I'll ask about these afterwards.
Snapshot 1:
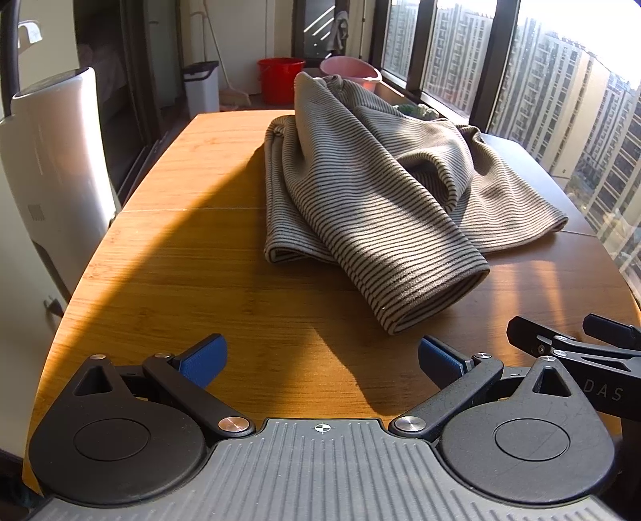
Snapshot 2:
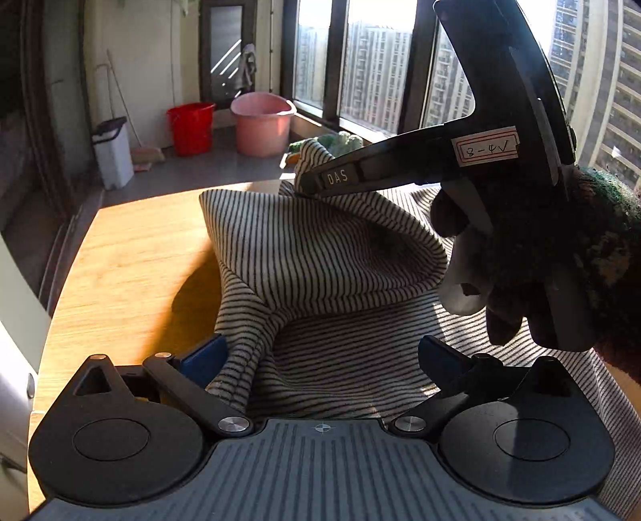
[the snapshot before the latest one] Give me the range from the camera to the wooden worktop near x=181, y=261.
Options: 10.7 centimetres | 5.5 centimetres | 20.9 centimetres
20.9 centimetres
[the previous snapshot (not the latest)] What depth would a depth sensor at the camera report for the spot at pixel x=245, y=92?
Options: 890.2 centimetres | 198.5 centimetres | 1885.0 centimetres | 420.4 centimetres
198.5 centimetres
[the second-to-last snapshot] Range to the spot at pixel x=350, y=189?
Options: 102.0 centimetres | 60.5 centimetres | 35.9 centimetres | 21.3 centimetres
21.3 centimetres
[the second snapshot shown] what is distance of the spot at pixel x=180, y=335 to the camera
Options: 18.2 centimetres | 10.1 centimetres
18.2 centimetres
